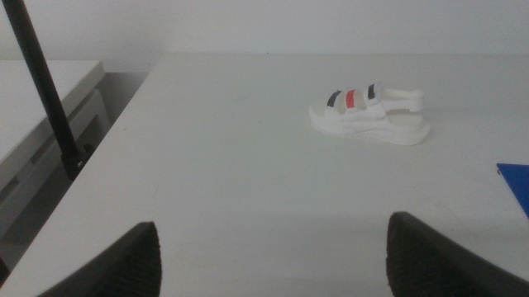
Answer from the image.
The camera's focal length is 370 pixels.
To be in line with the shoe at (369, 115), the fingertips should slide 0.113 m right.
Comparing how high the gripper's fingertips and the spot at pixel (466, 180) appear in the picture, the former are lower.
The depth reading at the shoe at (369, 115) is 0.414 m.
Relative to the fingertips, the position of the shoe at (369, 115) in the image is higher.
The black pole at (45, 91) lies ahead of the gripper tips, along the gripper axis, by 0.313 m.
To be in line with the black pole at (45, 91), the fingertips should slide 0.244 m left.
